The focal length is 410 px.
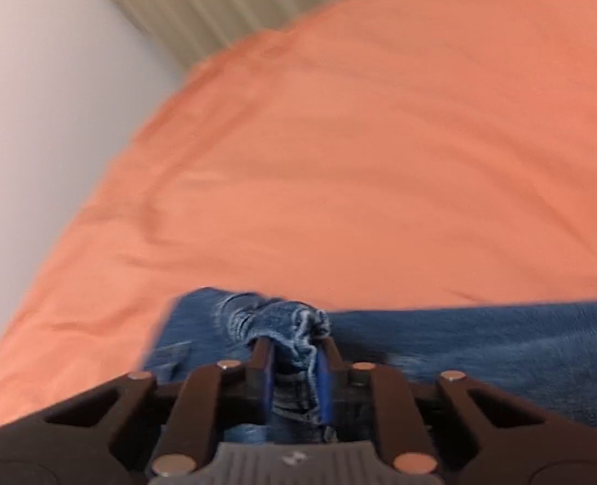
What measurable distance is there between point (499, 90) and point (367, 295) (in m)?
0.195

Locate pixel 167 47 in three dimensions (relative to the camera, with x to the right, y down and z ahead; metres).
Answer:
(-0.553, -0.821, 1.512)

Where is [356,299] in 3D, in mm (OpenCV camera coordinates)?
(34, 34, 240)

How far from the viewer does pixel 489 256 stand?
0.210 meters

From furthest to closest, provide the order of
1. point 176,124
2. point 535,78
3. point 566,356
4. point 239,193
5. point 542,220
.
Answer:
point 176,124 > point 239,193 > point 535,78 > point 542,220 > point 566,356

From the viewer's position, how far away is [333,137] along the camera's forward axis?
35.6 centimetres

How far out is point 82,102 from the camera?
1210 mm

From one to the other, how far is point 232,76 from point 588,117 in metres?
0.558

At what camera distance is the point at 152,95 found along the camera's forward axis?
1467 millimetres

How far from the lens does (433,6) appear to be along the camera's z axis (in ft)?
1.410

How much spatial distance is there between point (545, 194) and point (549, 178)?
0.042 ft

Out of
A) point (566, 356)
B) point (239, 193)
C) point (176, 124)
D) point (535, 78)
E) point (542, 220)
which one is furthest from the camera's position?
point (176, 124)

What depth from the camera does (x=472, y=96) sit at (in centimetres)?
28.8

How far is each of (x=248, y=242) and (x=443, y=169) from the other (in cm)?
16.1

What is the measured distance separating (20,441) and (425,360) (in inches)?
6.95

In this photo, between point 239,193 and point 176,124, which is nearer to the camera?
point 239,193

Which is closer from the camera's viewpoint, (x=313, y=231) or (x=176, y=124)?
(x=313, y=231)

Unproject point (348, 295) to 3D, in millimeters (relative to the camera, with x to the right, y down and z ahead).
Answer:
(30, 32, 245)

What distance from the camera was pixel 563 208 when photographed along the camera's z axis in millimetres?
198

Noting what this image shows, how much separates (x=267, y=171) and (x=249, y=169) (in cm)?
2.8

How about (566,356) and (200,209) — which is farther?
(200,209)

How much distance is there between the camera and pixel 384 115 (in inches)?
13.16

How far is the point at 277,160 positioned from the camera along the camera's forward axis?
38.3 centimetres
